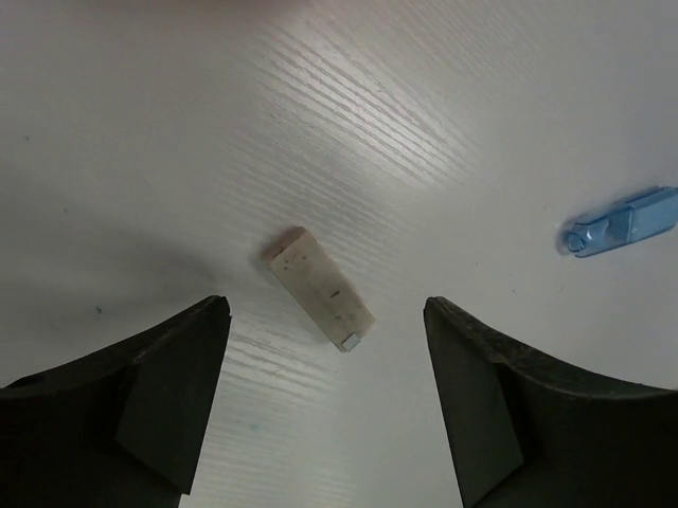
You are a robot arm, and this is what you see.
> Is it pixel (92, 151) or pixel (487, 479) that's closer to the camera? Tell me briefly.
Pixel (487, 479), I think.
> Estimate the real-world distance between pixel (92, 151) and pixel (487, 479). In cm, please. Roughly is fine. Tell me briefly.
Best guess: 14 centimeters.
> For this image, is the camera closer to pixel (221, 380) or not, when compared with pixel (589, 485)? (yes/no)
no
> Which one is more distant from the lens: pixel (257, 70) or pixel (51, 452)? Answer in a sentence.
It's pixel (257, 70).
